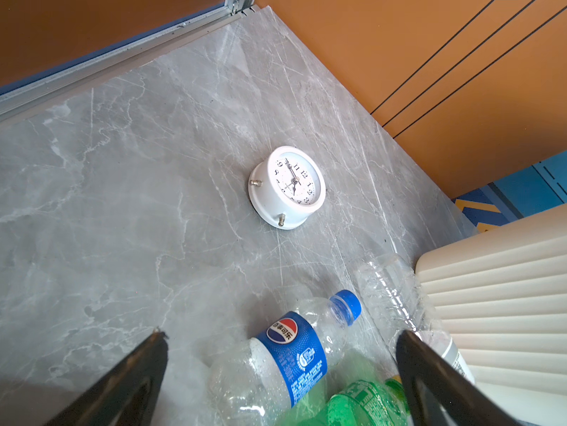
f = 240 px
By how much should the gripper move forward to bring its tips level with the green bottle at x=363, y=402? Answer: Still 5.6 centimetres.
How far do the fingertips need to slide left or right to match up with the green bottle at x=363, y=402? Answer: Approximately 7.4 centimetres right.
Is the robot's tool lined up with the white alarm clock at x=288, y=186, allowing 3 centimetres of error? Return a boolean. Answer: true
In the wrist-mounted camera's picture, how far above or below the tool's aim does the green bottle at x=363, y=402 appear? Answer: I'd say 15.3 centimetres down.
Say the depth of the white alarm clock at x=288, y=186. Answer: Roughly 27.2 centimetres from the viewpoint.
